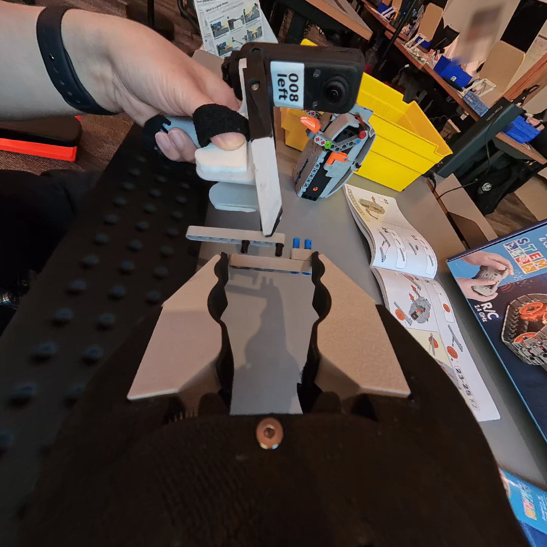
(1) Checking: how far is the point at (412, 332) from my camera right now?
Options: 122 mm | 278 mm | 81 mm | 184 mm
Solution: 278 mm
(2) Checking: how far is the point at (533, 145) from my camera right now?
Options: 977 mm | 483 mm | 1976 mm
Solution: 1976 mm
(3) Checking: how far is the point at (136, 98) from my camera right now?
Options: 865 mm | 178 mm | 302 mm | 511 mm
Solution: 178 mm
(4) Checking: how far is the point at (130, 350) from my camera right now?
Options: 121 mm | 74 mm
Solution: 74 mm
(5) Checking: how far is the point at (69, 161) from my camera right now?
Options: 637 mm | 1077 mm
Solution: 1077 mm
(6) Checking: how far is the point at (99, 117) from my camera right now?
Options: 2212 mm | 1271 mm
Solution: 1271 mm
